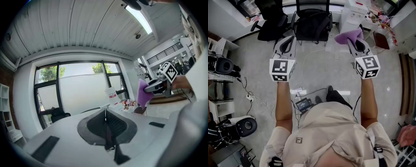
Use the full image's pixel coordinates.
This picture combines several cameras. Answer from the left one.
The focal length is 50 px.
Give me the range from the camera to the spot at <81, 98>. Measure in m. No need to be exact. Format: JSON
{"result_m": 1.4}

Give me the range from the camera to the cloth at <142, 92>. Measure in m. No need to be exact. Format: JSON
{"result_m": 0.2}

Give me the range from the camera to the spot at <101, 43>. Measure in m. No need to be exact. Format: JSON
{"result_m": 1.5}

Give me the range from the camera to the spot at <73, 94>. Measure in m. No need to be exact. Format: JSON
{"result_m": 1.4}

Give me the range from the camera to the spot at <99, 88>. Measure in m. No need to be exact. Format: JSON
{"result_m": 1.8}

Give me the range from the camera to the spot at <109, 94>. Measure in m. No need to be exact. Format: JSON
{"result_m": 1.3}

Can you tell me whether the spot at <125, 104> or the spot at <125, 95> is closer to the camera? Format: JSON
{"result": "spot at <125, 104>"}

Determine the distance from the cloth at <142, 92> to the spot at <101, 43>. Measure in m. No need to be exact. Format: JSON
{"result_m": 2.0}

